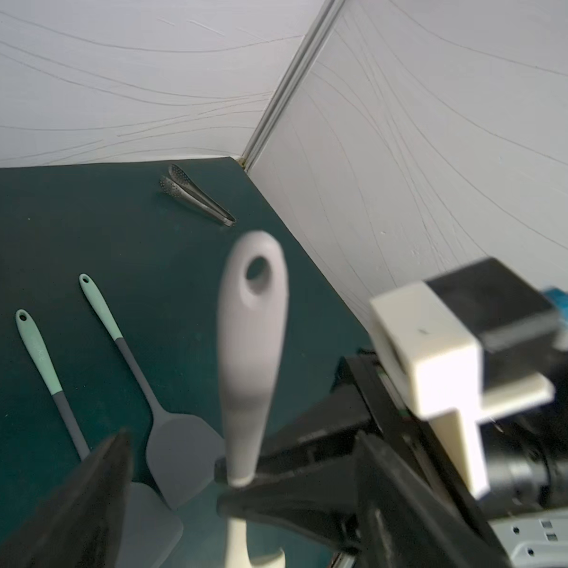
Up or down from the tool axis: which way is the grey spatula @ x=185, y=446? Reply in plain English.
To aim directly at the grey spatula @ x=185, y=446, the end effector must shift, in its own frame, down.
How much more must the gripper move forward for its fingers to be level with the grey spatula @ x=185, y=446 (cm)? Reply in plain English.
Counting only the direction the gripper points, the grey spatula @ x=185, y=446 is ahead of the jaw tips by 20.2 cm.
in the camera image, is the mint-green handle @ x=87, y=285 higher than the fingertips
Yes.
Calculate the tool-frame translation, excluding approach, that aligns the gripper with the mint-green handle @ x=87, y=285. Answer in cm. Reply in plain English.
To center the mint-green handle @ x=87, y=285 on the tool axis, the gripper moves 22.5 cm left and 13.5 cm down.
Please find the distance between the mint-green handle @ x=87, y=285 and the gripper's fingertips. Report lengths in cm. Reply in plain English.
Distance from the claw tips to the mint-green handle @ x=87, y=285 is estimated at 43.5 cm.
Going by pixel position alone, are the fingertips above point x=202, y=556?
Yes.
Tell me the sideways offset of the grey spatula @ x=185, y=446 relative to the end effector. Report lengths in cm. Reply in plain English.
Measured sideways from the fingers, the position of the grey spatula @ x=185, y=446 is 7.0 cm left.
